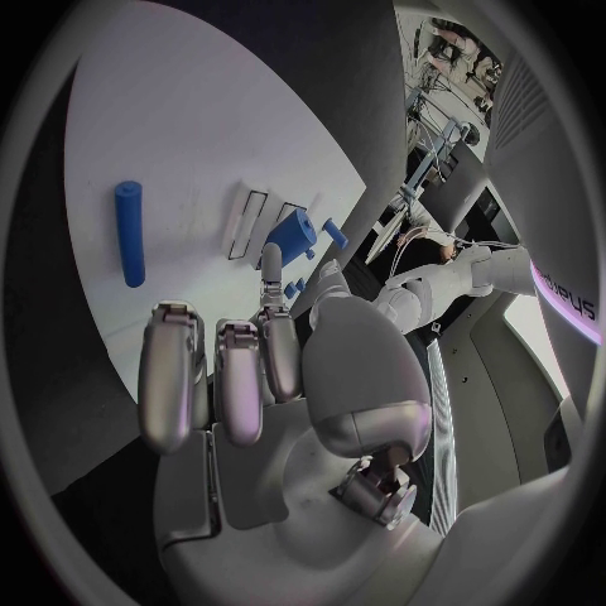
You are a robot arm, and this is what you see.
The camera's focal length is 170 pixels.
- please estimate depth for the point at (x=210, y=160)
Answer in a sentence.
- From where the picture was taken, the point at (x=210, y=160) is about 8.2 centimetres away.
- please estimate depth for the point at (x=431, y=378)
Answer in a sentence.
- From where the picture was taken, the point at (x=431, y=378) is about 205.7 centimetres away.
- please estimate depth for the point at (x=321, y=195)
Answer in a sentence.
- From where the picture was taken, the point at (x=321, y=195) is about 19.8 centimetres away.
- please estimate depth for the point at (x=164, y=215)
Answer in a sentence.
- From where the picture was taken, the point at (x=164, y=215) is about 8.1 centimetres away.
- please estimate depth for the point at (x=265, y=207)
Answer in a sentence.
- From where the picture was taken, the point at (x=265, y=207) is about 13.0 centimetres away.
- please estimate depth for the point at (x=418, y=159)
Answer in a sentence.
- From where the picture was taken, the point at (x=418, y=159) is about 156.4 centimetres away.
